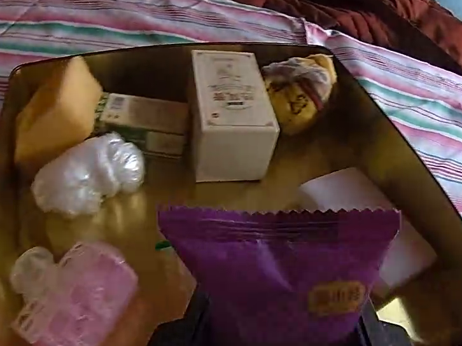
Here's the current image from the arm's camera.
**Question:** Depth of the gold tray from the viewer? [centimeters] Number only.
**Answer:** 25.4

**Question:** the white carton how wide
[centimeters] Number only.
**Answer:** 5.5

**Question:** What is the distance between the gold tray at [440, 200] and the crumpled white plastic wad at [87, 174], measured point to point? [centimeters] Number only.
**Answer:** 23.0

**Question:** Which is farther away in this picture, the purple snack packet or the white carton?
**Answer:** white carton

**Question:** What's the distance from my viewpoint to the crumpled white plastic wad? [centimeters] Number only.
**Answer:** 21.5

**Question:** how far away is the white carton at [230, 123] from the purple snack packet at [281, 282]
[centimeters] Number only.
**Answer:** 17.4

